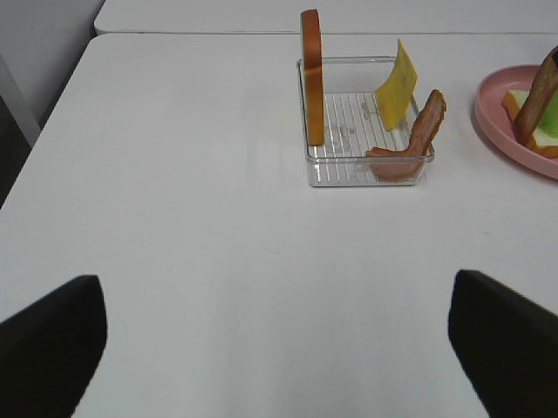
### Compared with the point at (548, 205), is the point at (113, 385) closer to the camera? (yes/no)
Yes

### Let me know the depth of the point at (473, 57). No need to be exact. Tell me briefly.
I'd estimate 652 millimeters.

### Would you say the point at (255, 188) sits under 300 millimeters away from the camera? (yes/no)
No

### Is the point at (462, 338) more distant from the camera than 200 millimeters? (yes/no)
No

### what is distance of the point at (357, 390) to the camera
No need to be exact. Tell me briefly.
Its depth is about 335 millimeters.

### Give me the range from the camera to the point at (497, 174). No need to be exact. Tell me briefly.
Maybe 493 millimeters.

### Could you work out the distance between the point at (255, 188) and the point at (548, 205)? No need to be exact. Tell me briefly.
Just about 314 millimeters.

